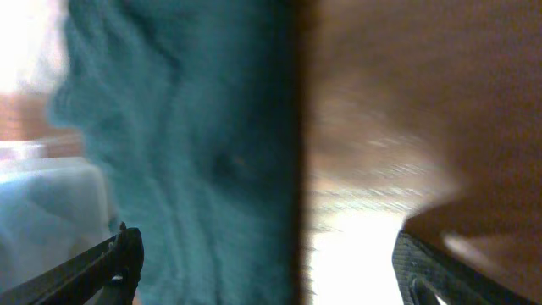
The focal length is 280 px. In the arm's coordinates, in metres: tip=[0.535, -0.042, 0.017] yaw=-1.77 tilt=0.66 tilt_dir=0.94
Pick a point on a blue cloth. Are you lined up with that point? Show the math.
Blue cloth: pixel (174, 96)
Going straight down, the gripper lands at: (305, 224)
Error right in the picture ≈ -0.079 m
Error up in the picture ≈ 0.054 m
Picture right, in the arm's axes = (cos(yaw), sin(yaw)) = (cos(-1.77), sin(-1.77)) = (-0.198, -0.980)
Picture up, in the arm's axes = (-sin(yaw), cos(yaw)) = (0.980, -0.198)
Move = error right · picture right + error up · picture up = -0.079 · (-0.198, -0.980) + 0.054 · (0.980, -0.198) = (0.069, 0.067) m
Goal = tip + move = (0.535, -0.042) + (0.069, 0.067) = (0.604, 0.025) m
Distance to move = √(0.069² + 0.067²) = 0.096 m
Lined up (within 0.02 m)? 0.096 ≥ 0.02, so no
